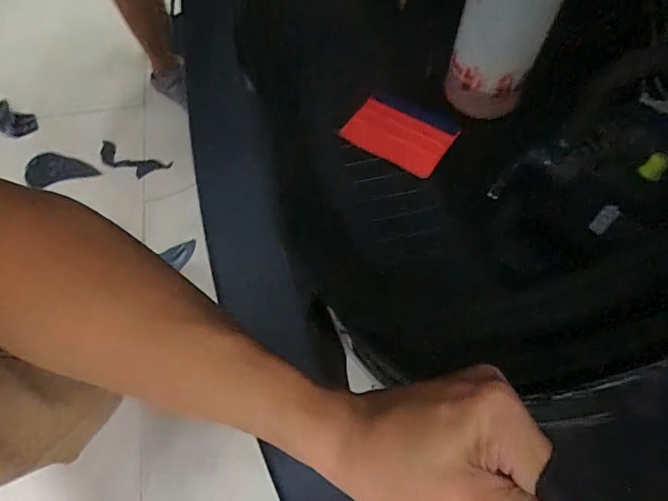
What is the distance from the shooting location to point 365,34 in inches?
28.95

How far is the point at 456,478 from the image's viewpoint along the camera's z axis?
0.18 m

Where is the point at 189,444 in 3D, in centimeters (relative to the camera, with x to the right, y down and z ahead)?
(-31.7, 43.2, 103.8)

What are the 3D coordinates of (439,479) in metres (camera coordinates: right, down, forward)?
(0.042, 0.090, 0.178)

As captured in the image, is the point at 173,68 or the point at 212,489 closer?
the point at 212,489

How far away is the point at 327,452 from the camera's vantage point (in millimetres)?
199

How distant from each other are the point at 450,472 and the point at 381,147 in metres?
0.32

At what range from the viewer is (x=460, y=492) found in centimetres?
17.8

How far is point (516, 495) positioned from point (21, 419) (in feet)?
1.68

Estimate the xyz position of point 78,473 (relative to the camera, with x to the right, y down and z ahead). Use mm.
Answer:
(-532, 467, 993)

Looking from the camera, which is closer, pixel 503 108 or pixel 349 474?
pixel 349 474

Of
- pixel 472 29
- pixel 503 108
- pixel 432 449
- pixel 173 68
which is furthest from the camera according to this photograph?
pixel 173 68

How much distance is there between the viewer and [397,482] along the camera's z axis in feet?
0.60

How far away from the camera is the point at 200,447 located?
1.03m

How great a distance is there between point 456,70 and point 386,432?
0.40m

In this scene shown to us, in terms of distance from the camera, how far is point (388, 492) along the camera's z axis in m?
0.18

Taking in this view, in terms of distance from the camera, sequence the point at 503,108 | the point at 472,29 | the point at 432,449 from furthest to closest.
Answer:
the point at 503,108 → the point at 472,29 → the point at 432,449

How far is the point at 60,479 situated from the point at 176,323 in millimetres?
1000

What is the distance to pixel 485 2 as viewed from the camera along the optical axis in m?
0.39

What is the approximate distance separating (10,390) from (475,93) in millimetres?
559

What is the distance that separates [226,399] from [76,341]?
8.5cm

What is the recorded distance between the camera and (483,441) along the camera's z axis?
177mm
